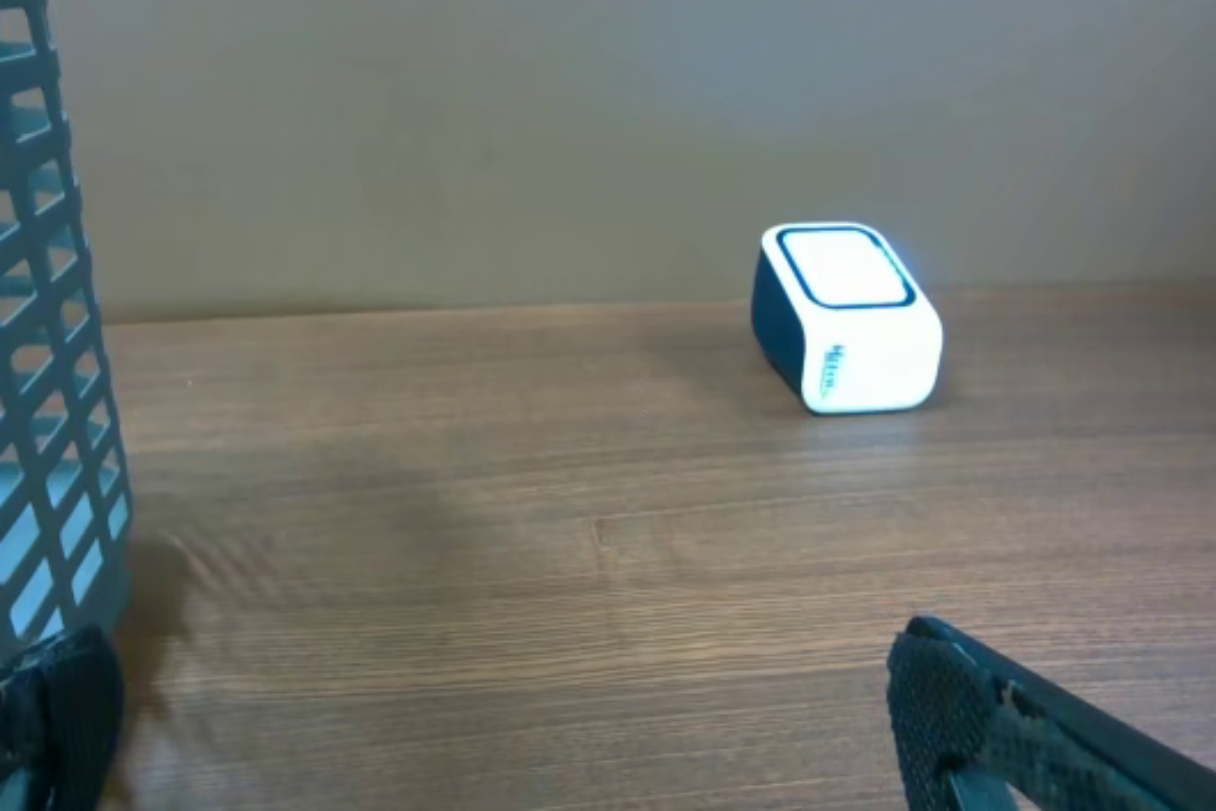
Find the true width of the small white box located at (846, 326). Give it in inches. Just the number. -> 4.5
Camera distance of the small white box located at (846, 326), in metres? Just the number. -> 0.450
